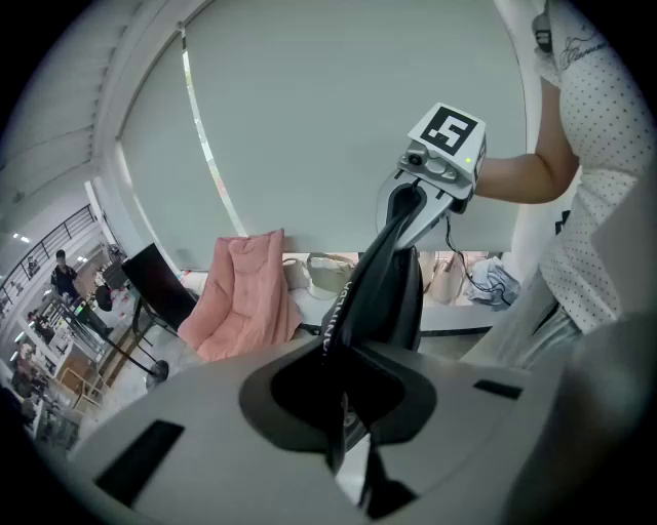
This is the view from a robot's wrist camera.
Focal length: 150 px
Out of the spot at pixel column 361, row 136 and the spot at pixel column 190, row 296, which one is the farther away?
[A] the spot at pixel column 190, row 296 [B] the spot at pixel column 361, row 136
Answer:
A
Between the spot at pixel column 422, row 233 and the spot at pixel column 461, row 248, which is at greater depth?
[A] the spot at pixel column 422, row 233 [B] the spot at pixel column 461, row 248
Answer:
B
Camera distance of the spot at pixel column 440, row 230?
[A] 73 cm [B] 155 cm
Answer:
A
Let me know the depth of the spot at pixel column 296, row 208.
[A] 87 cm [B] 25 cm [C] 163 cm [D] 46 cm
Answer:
A
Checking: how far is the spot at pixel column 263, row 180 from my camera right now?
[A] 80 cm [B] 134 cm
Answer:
A
